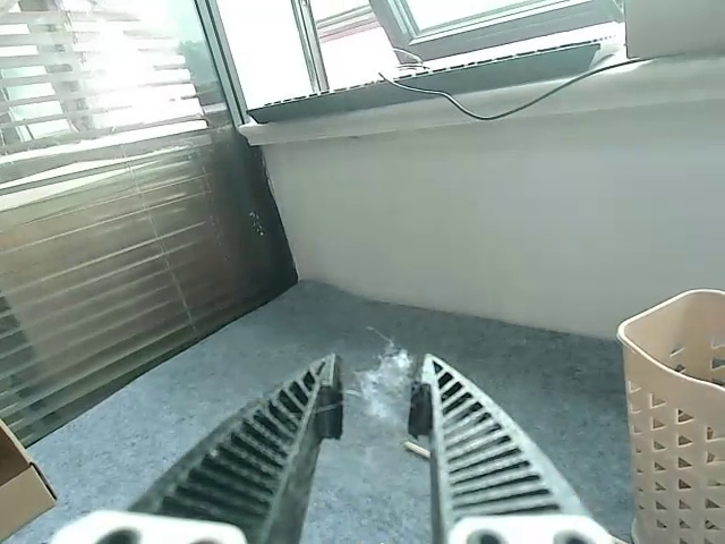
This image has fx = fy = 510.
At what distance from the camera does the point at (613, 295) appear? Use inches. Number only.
20.6

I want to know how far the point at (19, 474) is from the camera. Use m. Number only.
0.482

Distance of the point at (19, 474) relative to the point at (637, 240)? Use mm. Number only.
625

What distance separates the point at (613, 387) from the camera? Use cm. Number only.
47.3

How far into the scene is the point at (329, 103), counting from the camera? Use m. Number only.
0.621

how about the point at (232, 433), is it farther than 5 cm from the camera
yep

